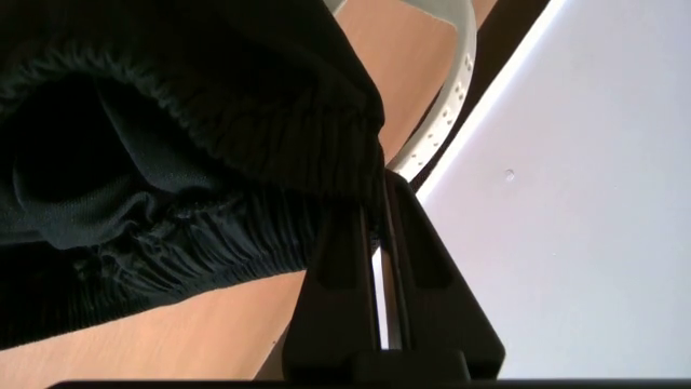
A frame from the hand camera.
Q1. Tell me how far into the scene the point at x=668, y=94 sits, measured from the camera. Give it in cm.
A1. Roughly 41 centimetres from the viewpoint.

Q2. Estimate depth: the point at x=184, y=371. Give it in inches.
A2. Somewhere near 31 inches.

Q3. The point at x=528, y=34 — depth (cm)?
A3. That's 58 centimetres.

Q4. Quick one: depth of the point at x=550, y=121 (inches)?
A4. That's 20 inches.

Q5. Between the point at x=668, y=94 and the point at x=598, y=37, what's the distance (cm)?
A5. 13 centimetres or so.

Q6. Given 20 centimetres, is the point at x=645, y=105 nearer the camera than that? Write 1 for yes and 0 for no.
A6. 0

